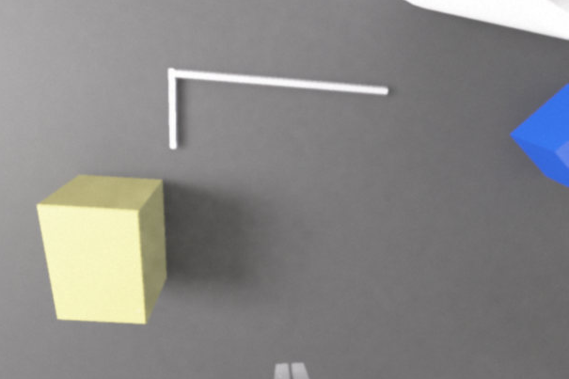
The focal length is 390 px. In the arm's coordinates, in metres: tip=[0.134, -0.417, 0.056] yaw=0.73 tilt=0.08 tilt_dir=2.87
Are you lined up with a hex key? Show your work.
Hex key: at (256, 81)
Spot straight below the gripper: (281, 256)
Offset right in the picture ≈ -0.011 m
Offset up in the picture ≈ 0.081 m
Picture right, in the arm's axes = (cos(yaw), sin(yaw)) = (cos(0.73), sin(0.73)) = (0.745, 0.667)
Picture up, in the arm's axes = (-sin(yaw), cos(yaw)) = (-0.667, 0.745)
Move = offset right * picture right + offset up * picture up = -0.011 * (0.745, 0.667) + 0.081 * (-0.667, 0.745) = (-0.062, 0.053) m
Goal = tip + move = (0.134, -0.417) + (-0.062, 0.053) = (0.072, -0.364) m
Distance to move = sqrt((-0.062)^2 + 0.053^2) = 0.082 m
Lined up (within 0.02 m)? 0.082 >= 0.02, so no
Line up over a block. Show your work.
Block: at (105, 247)
Spot straight below the gripper: (281, 256)
Offset right in the picture ≈ -0.068 m
Offset up in the picture ≈ 0.025 m
Picture right, in the arm's axes = (cos(yaw), sin(yaw)) = (cos(0.73), sin(0.73)) = (0.745, 0.667)
Picture up, in the arm's axes = (-sin(yaw), cos(yaw)) = (-0.667, 0.745)
Move = offset right * picture right + offset up * picture up = -0.068 * (0.745, 0.667) + 0.025 * (-0.667, 0.745) = (-0.067, -0.027) m
Goal = tip + move = (0.134, -0.417) + (-0.067, -0.027) = (0.067, -0.444) m
Distance to move = sqrt((-0.067)^2 + (-0.027)^2) = 0.072 m
Lined up to begin with (within 0.02 m)? 0.072 >= 0.02, so no
